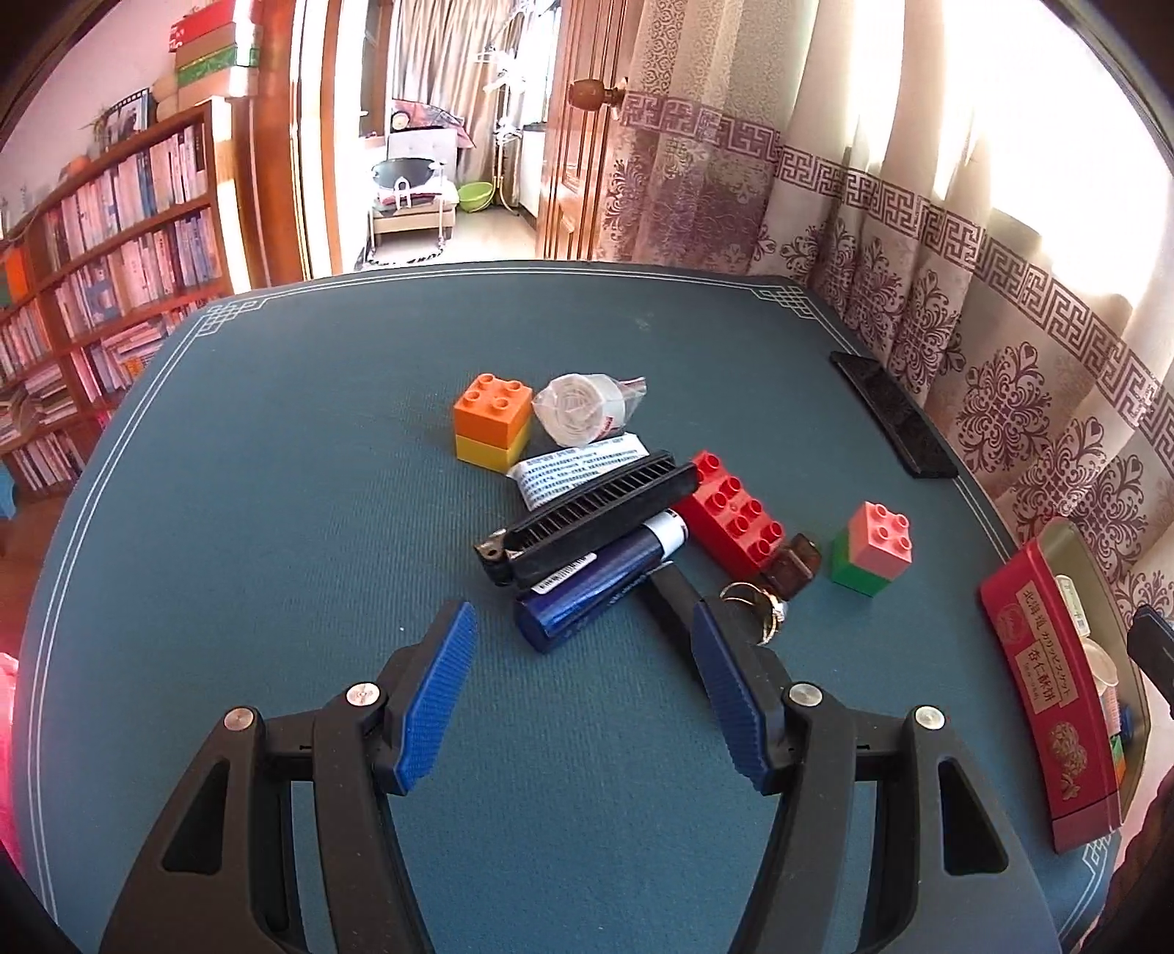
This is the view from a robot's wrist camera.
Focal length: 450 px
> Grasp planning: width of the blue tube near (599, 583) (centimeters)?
About 2.3 cm
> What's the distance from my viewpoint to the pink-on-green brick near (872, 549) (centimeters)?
About 19.7 cm
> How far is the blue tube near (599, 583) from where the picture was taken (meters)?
About 0.180 m
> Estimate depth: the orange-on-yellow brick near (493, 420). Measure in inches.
About 8.6 in
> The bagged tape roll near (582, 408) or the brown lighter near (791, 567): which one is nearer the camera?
The brown lighter
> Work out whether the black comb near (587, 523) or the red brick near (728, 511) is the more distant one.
The red brick
